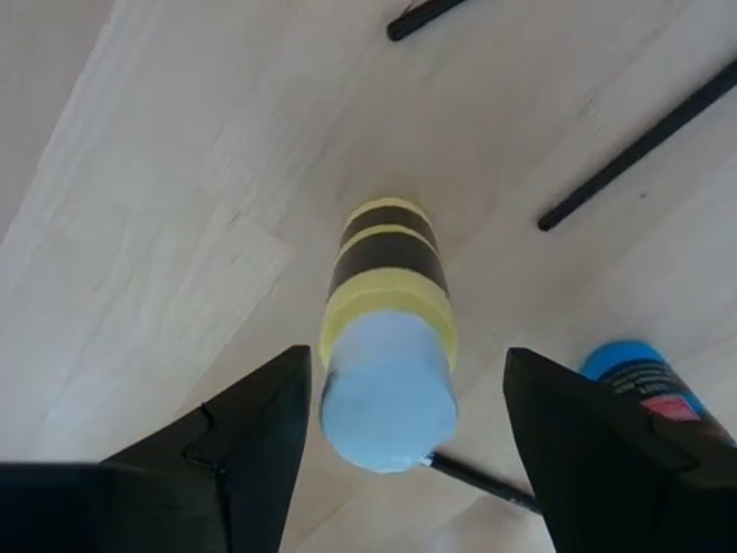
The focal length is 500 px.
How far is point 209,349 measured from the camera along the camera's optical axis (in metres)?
0.209

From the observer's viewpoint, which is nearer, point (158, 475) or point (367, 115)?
point (158, 475)

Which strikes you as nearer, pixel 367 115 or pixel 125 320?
pixel 367 115

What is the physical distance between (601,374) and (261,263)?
0.453 ft

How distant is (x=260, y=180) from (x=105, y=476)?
5.94 inches

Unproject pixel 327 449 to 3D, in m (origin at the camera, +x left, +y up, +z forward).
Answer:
(0.019, -0.080, 0.229)

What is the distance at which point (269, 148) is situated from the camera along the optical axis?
172 mm

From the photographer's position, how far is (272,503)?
78mm

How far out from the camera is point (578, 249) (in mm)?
184

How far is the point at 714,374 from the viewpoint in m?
0.204

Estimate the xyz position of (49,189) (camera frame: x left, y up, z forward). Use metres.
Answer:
(0.118, 0.032, 0.181)

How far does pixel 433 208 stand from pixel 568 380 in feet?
0.333

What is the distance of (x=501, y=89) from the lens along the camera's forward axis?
16.1 cm

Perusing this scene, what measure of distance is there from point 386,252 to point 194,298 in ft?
0.333

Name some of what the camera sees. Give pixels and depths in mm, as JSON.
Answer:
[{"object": "yellow-and-black striped paint bottle", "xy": [387, 329], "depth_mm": 102}]

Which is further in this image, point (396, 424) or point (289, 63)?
point (289, 63)

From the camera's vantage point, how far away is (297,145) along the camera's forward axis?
171 mm

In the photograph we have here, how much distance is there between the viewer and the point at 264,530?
7.5 cm
